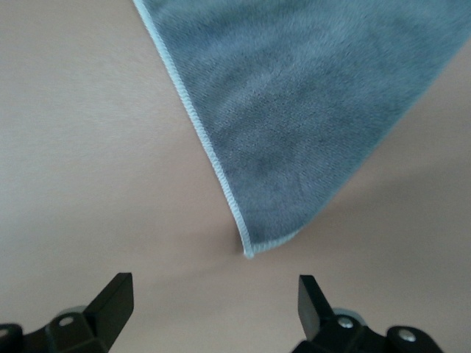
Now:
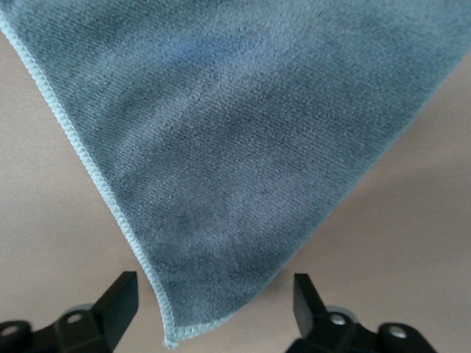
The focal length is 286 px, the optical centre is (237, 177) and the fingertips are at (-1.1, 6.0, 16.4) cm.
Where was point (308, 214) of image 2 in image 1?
[354, 154]
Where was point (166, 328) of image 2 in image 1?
[245, 244]
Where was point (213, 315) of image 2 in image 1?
[281, 233]
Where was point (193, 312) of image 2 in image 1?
[265, 232]
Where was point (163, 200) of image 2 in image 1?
[248, 147]
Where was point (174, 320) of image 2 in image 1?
[250, 239]
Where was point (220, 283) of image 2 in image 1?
[287, 209]
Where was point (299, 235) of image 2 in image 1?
[347, 169]
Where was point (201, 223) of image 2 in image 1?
[273, 165]
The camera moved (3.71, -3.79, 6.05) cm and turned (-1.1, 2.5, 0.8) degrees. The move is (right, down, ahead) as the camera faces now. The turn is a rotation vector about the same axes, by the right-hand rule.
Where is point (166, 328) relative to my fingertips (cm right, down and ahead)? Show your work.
Match in image 1: (245, 244)
Lens distortion: small
Without the rotation = (245, 244) rotated by (1.1, -2.5, -0.8) degrees = (233, 238)
Shift in y = 238 - 328 = -90 px
Pixels from centre = 238 - 177 = 61 px
Depth = (focal length * move down - pixels from centre * move ahead) / shift = (286 * (-3.79) - 61 * 6.05) / (-90) = (-1083.94 - 369.05) / (-90) = -1452.99 / (-90) = 16.1 cm
Right of the camera = (x - centre x) * depth / focal length = (166 - 237) * 16.1 / 286 = -4.0 cm
Down from the camera = (y - centre y) * depth / focal length = (328 - 177) * 16.1 / 286 = 8.5 cm
Offset = (right, down, depth) - fingertips = (-4.0, 8.5, 16.1) - (-1.1, 6.0, 16.4) = (-2.9, 2.5, -0.3) cm
If I closed now, would that point be between the fingertips? no
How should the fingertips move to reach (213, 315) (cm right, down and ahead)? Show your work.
Match in image 1: (281, 233)
Lens distortion: small
Without the rotation = (281, 233) rotated by (1.1, -2.5, -0.8) degrees = (269, 226)
Shift in y = 226 - 315 = -89 px
Pixels from centre = 226 - 177 = 49 px
Depth = (focal length * move down - pixels from centre * move ahead) / shift = (286 * (-3.79) - 49 * 6.05) / (-89) = (-1083.94 - 296.45) / (-89) = -1380.39 / (-89) = 15.5 cm
Right of the camera = (x - centre x) * depth / focal length = (213 - 237) * 15.5 / 286 = -1.3 cm
Down from the camera = (y - centre y) * depth / focal length = (315 - 177) * 15.5 / 286 = 7.5 cm
Offset = (right, down, depth) - fingertips = (-1.3, 7.5, 15.5) - (-1.1, 6.0, 16.4) = (-0.2, 1.5, -0.9) cm
If I closed now, would that point be between the fingertips? maybe
